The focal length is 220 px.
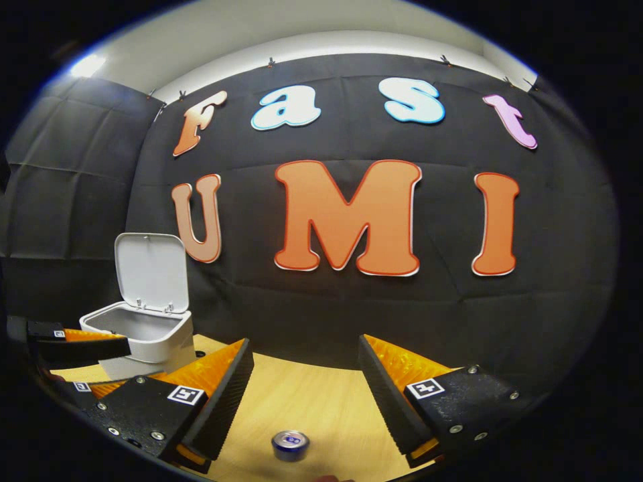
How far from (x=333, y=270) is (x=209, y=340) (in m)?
0.595

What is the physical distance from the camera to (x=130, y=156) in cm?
63.5

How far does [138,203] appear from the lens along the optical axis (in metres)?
0.690

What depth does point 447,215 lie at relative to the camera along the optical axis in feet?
1.474

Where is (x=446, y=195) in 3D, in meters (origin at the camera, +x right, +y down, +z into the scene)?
(0.309, -0.127, 0.447)

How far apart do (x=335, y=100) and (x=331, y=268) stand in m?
0.564

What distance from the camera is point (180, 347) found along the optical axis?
27.6cm

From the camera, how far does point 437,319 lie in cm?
47.1

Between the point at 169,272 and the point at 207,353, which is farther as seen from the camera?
the point at 207,353

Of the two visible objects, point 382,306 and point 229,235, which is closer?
point 382,306

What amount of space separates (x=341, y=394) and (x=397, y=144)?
76.1cm

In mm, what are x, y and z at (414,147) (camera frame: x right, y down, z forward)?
(245, -270, 463)

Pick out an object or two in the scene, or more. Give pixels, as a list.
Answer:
- pop can (290,444)
- garbage bin (145,341)

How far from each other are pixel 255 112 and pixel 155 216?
2.099ft

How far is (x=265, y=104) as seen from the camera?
1.896 feet

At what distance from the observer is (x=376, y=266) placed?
49.7 centimetres

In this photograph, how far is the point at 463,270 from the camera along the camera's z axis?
0.444 meters
